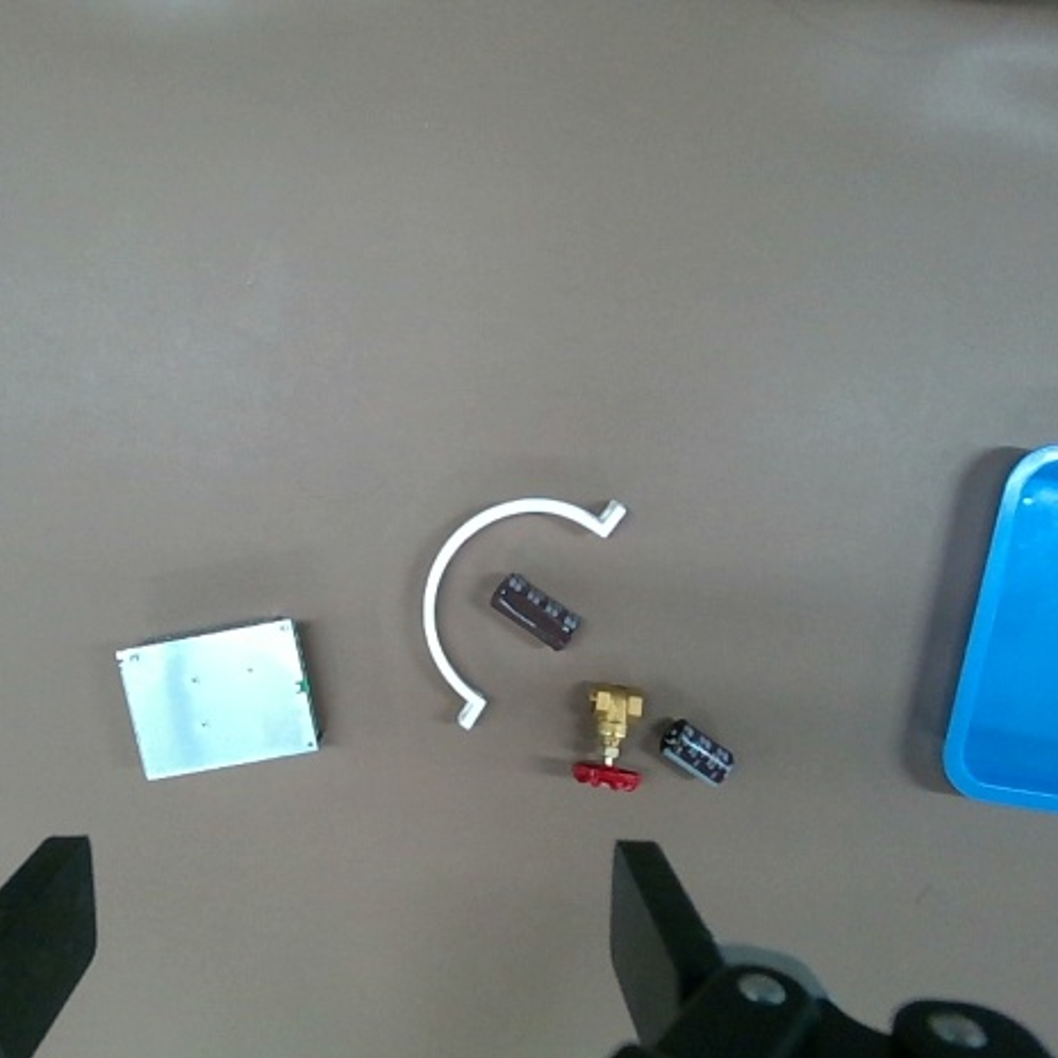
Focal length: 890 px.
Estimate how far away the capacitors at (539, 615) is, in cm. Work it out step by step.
True size: about 6.6 cm
Edge pixels: (497, 585), (571, 638)
Size in pixels = sqrt((571 - 497)^2 + (638 - 585)^2) = 91 px
Depth = focal length * true size / size in pixels = 890 * 6.6 / 91 = 64.5 cm
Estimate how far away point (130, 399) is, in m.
0.652
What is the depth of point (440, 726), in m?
0.676
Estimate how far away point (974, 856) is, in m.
0.681
